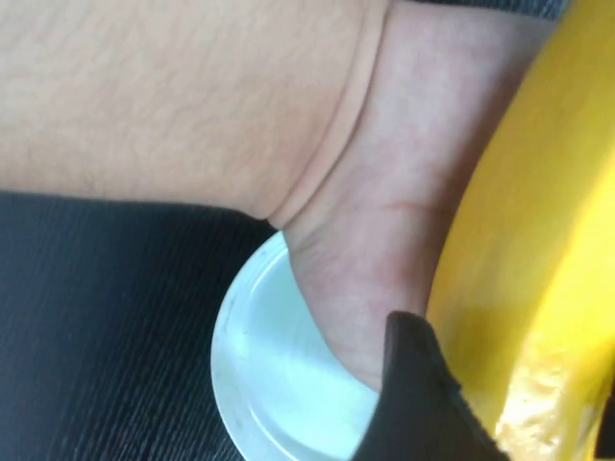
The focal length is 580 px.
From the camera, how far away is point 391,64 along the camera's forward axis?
0.477 feet

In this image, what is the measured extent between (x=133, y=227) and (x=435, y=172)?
213mm

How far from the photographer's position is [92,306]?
0.335 m

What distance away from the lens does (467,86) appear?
14.3 cm

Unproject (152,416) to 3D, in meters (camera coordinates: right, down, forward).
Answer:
(-0.089, 0.102, 0.345)

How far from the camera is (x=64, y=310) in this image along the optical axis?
338 millimetres

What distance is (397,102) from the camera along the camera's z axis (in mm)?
146

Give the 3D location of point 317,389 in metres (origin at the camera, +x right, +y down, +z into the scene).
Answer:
(0.008, 0.082, 0.326)

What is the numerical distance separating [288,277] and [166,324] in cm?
7.7

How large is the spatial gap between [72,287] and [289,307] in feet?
0.413

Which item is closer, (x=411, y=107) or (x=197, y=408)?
(x=411, y=107)

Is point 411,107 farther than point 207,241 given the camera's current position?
No

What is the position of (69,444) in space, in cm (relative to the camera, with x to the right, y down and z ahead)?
(-14.3, 12.3, 36.0)

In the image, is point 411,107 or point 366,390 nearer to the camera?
point 411,107

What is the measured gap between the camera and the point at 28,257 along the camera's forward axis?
1.098 feet

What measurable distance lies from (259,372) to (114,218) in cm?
11.7

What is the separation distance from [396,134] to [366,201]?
18 millimetres

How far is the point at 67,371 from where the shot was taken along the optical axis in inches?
13.69

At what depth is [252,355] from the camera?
0.325 meters

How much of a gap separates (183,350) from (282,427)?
0.234 feet

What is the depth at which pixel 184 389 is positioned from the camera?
337mm
